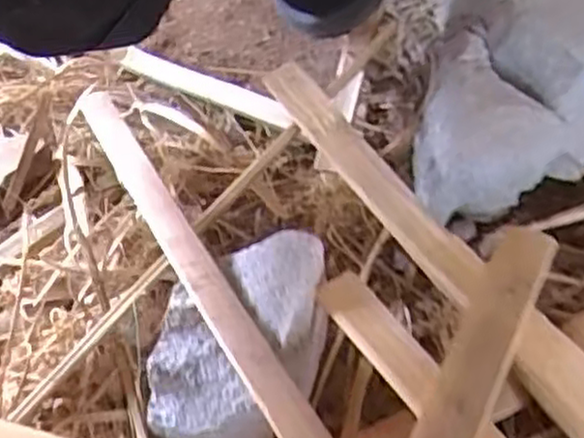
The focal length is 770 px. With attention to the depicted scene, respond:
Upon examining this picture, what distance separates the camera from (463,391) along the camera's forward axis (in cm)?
32.5

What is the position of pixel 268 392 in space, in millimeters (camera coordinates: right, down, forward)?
(-11, 75, 340)

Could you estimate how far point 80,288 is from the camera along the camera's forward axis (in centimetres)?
44.3

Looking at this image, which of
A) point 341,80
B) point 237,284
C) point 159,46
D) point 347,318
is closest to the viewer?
point 347,318

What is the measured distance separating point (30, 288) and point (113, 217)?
0.063 metres

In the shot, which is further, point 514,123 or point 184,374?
point 514,123

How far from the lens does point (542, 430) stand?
39.0 cm

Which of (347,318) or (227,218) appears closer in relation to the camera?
(347,318)

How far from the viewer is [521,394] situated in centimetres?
39.1

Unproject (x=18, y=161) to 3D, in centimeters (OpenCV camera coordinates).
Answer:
(-17.7, -3.7, 48.7)

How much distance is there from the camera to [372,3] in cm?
52.2

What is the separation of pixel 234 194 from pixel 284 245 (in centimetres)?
9.4

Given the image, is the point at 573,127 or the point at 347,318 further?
the point at 573,127

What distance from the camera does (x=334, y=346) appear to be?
42.8cm

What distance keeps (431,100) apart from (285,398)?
240mm

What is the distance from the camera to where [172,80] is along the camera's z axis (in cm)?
54.5

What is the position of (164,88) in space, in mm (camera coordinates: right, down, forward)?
(-91, -94, 542)

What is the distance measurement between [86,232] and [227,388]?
0.415 feet

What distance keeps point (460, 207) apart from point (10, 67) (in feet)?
1.140

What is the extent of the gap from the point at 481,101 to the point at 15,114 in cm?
31.0

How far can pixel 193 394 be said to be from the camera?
0.377m

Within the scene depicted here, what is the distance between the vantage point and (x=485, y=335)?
1.119 ft

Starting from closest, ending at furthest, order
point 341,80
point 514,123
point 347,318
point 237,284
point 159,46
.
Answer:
point 347,318
point 237,284
point 514,123
point 341,80
point 159,46
